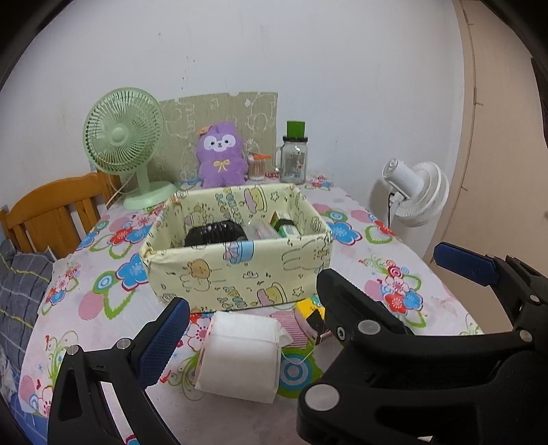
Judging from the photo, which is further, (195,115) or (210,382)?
(195,115)

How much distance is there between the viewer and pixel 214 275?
7.69 inches

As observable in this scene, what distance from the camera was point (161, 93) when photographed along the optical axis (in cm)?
46.5

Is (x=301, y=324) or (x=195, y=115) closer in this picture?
(x=301, y=324)

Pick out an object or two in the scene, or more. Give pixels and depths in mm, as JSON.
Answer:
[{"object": "flowered tablecloth", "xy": [411, 308], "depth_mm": 237}, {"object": "yellow cartoon-printed packet", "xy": [312, 315], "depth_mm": 212}, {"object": "white tissue pack", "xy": [239, 355], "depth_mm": 163}, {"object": "open storage box", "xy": [239, 270], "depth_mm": 201}]

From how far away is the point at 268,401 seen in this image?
147 mm

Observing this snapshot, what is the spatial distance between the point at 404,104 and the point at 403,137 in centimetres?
15.5

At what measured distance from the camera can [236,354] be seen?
164 millimetres

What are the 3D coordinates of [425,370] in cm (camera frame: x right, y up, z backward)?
(3.9, -3.4, -3.6)

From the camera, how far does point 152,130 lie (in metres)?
0.373

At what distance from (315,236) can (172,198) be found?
21.4 centimetres

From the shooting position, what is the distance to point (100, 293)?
0.237 metres

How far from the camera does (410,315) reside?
0.747 ft

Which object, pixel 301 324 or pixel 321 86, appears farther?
pixel 321 86

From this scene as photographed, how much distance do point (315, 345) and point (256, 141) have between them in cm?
62.6

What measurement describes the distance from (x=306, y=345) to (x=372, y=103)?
0.843 m

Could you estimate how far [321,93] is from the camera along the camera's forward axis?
586 millimetres

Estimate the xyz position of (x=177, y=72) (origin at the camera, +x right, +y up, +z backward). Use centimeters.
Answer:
(-30.1, 51.1, -44.2)
